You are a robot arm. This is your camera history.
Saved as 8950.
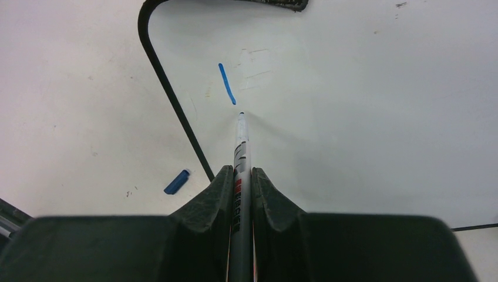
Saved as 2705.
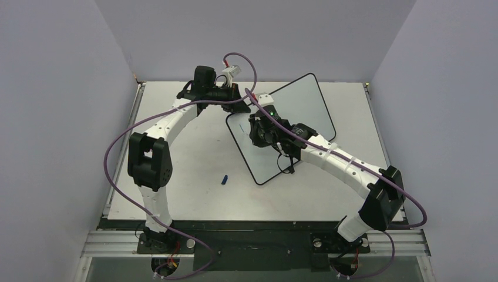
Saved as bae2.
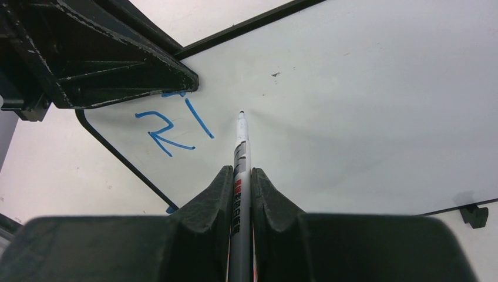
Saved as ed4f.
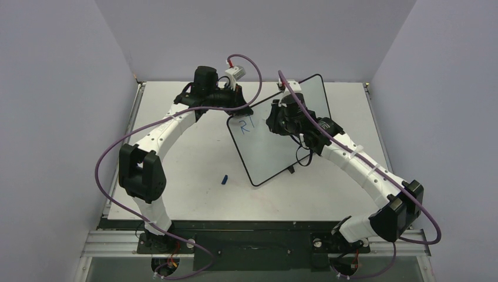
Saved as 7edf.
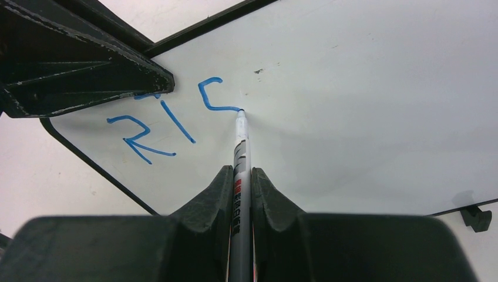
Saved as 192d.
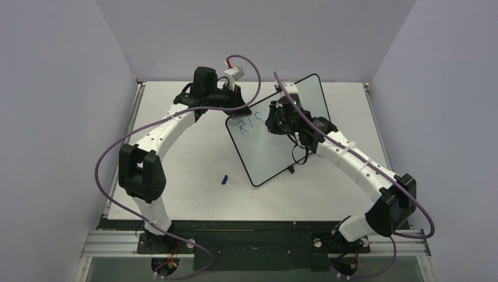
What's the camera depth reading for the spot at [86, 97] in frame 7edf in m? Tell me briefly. Estimated at 0.145 metres.
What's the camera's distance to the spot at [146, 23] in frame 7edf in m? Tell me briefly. Estimated at 0.447 metres.
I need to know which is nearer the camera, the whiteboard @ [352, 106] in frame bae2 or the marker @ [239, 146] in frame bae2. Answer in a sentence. The marker is closest.
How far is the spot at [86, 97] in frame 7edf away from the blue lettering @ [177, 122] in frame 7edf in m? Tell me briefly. 0.057 metres or so.
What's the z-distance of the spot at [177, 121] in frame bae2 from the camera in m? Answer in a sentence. I'd estimate 0.205 metres.
